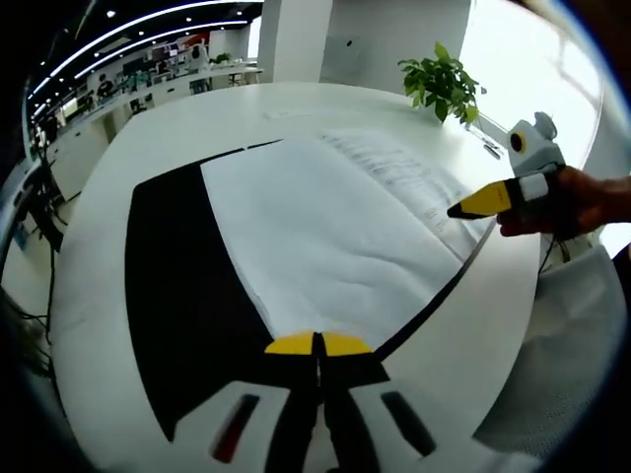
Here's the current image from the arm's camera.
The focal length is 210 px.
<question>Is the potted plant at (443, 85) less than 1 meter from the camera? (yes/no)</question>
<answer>Yes</answer>
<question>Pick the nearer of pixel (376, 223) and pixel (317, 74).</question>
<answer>Pixel (376, 223)</answer>
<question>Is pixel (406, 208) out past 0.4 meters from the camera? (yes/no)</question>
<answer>No</answer>
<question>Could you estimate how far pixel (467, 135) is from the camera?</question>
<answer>Around 0.746 meters</answer>
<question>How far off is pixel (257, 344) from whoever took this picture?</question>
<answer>Around 0.121 meters</answer>
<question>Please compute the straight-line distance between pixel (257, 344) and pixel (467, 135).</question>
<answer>Around 1.162 meters</answer>
